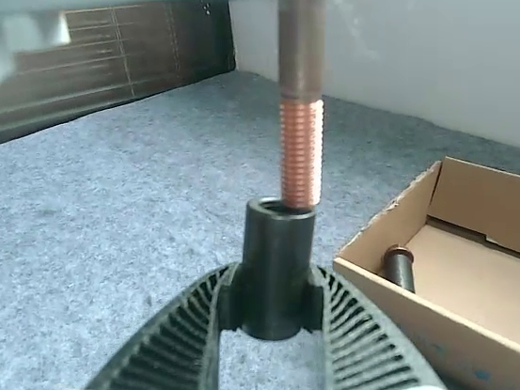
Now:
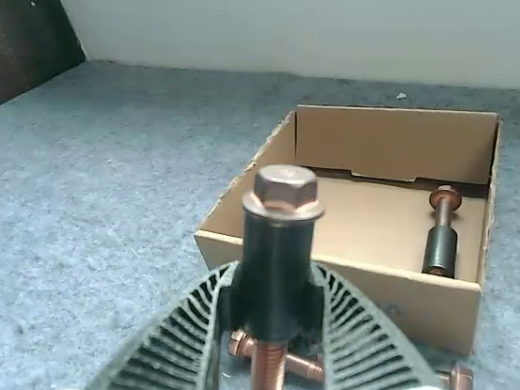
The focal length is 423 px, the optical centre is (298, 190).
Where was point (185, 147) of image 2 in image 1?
hidden
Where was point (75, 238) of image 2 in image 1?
[207, 229]
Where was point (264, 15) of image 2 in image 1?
[418, 61]
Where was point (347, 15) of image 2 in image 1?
[508, 76]
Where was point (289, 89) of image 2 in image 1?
[425, 136]
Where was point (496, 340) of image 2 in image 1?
out of view
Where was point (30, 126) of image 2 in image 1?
[181, 118]
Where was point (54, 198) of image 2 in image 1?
[193, 188]
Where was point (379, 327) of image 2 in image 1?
on the gripper
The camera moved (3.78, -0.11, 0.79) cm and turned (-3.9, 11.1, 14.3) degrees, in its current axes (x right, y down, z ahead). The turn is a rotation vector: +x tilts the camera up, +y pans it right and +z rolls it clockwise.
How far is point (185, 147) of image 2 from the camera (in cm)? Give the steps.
In image 1: hidden, so can't triangulate
Depth by eye ≈ 42.6 cm
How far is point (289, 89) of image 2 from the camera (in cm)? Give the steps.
In image 1: (425, 136)
Lens distortion: small
Without the rotation = (425, 136) rotated by (3.9, -11.1, -14.3) degrees = (321, 90)
Parallax in x = 321 - 289 = 32 px
Pixels from centre = 321 - 298 = 23 px
Depth = (focal length · move right - pixels from centre · move ahead) / parallax = (423 · 3.78 - 23 · 0.79) / 32 = (1598.94 - 18.17) / 32 = 1580.77 / 32 = 49.4 cm
